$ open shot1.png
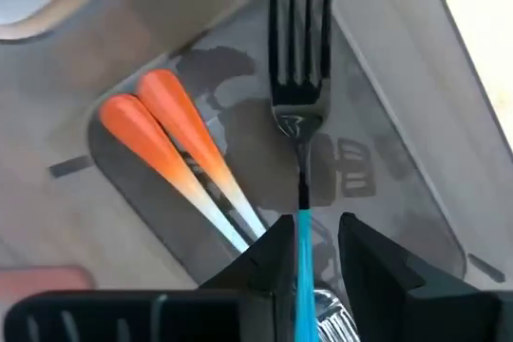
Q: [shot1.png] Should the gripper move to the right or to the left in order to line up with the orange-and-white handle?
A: left
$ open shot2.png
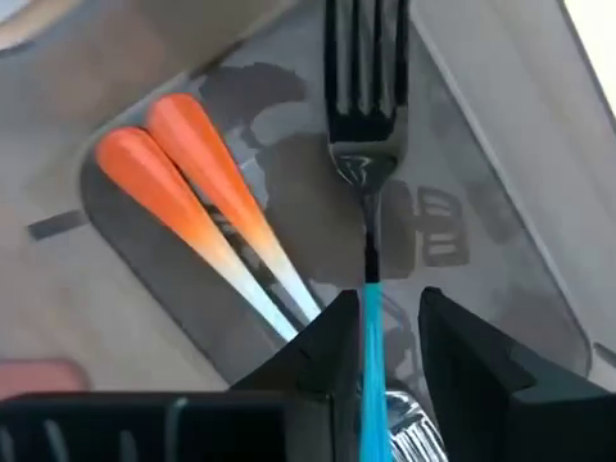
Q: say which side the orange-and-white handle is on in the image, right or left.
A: left
